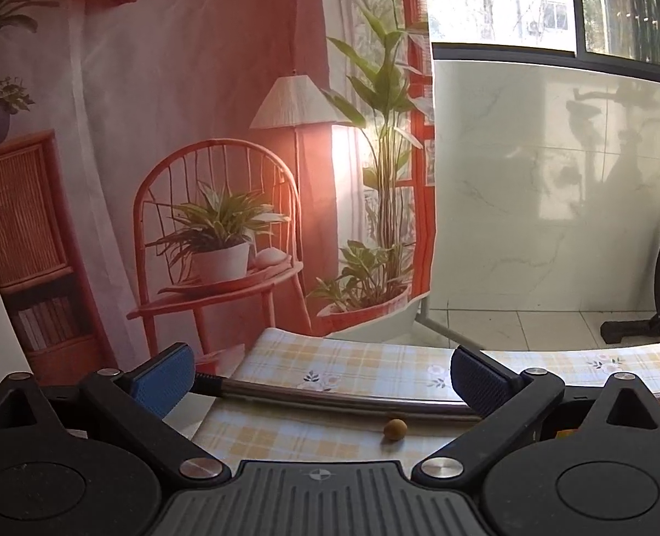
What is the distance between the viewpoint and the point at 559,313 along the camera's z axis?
5.051 ft

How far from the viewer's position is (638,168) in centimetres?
123.7

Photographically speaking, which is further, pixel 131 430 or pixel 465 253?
pixel 465 253

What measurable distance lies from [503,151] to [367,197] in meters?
0.610

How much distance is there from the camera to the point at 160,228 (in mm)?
847

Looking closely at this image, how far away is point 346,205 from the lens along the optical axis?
3.625 ft

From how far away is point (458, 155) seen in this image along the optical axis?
1.393 meters

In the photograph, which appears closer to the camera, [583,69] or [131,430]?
[131,430]

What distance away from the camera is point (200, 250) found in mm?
915

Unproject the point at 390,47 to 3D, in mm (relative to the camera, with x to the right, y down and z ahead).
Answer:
(172, -612, 1016)

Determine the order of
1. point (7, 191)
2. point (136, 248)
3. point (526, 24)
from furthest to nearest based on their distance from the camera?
point (526, 24) → point (136, 248) → point (7, 191)

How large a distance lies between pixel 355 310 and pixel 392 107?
607 millimetres

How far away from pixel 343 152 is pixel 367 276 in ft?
1.251

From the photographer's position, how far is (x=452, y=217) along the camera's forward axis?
58.50 inches

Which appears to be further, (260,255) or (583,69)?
(583,69)

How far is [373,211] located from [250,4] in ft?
2.144

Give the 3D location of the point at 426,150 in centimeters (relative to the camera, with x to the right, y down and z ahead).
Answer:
(29.8, -35.8, 120.4)

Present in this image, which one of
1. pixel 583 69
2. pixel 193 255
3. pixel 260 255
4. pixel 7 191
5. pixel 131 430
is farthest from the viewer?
pixel 583 69

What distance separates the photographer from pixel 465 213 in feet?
4.833

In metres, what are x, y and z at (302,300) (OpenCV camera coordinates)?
(-0.076, 0.089, 1.122)

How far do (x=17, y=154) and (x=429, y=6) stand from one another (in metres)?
1.452

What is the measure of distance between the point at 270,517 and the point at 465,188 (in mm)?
1509

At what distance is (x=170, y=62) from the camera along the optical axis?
0.733 m
